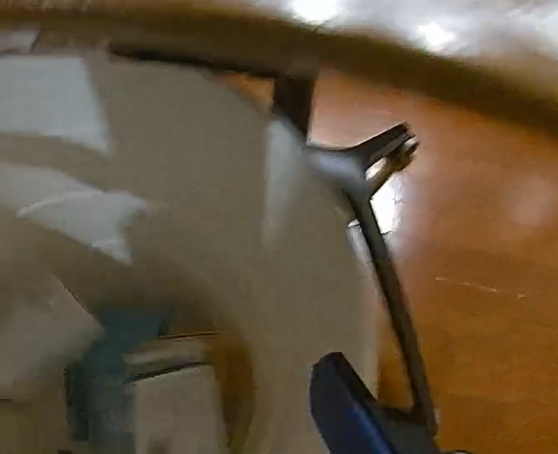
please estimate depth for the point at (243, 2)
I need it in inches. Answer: 3.3 inches
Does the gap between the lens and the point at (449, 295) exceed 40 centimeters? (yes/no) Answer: yes
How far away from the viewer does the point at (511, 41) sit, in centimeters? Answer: 7.8 centimeters
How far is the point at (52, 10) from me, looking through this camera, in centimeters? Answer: 8.9 centimeters
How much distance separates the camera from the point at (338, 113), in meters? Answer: 1.103 meters
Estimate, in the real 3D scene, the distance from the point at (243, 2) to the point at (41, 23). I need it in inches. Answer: 1.8 inches
